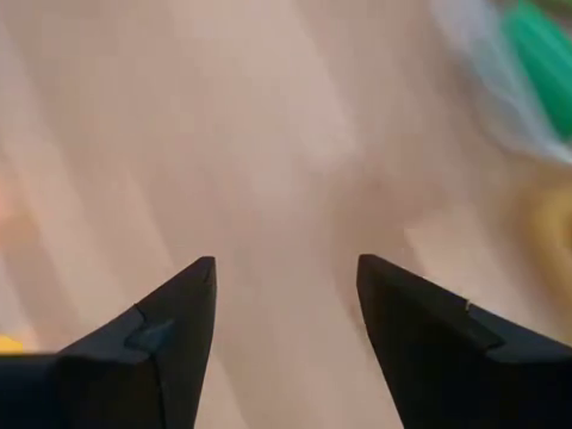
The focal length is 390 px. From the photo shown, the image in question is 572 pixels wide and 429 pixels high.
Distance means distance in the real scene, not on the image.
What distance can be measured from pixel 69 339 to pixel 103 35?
222 mm

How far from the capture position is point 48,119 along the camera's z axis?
265 millimetres

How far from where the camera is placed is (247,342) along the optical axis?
0.807ft

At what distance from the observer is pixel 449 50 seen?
0.672 ft

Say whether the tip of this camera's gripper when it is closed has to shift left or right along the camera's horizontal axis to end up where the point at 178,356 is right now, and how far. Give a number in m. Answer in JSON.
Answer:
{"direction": "left", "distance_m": 0.020}

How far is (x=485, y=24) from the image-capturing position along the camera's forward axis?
0.197m

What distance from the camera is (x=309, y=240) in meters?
0.231

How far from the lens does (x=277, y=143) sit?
23.0cm

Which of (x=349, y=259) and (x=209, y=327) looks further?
(x=349, y=259)

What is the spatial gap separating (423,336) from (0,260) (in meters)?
0.330

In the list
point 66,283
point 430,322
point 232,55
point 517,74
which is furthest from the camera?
point 66,283

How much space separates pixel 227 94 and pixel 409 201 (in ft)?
0.404

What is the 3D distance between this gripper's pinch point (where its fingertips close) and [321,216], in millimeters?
121

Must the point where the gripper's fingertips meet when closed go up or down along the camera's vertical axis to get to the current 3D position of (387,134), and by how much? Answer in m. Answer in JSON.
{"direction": "up", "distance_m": 0.062}

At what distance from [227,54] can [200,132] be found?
5.0cm

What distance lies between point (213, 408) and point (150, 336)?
0.225 meters

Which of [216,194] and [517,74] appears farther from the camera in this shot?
[216,194]

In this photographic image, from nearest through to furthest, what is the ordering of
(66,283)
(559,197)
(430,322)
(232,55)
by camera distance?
(430,322) → (559,197) → (232,55) → (66,283)

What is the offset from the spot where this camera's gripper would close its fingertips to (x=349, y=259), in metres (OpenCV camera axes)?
(0.036, 0.007, 0.117)

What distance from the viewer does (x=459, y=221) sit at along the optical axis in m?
0.212

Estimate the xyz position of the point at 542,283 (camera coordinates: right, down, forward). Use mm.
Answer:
(129, 34, 206)

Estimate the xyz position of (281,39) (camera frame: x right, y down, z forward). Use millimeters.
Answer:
(-3, -101, 223)

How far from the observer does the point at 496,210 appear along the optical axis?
0.208 metres

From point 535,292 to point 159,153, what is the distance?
22.8 cm

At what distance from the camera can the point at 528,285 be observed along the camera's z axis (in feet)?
0.681

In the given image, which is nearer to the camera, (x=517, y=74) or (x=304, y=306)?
(x=517, y=74)

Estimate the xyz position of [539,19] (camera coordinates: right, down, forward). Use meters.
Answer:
(0.104, -0.081, 0.169)
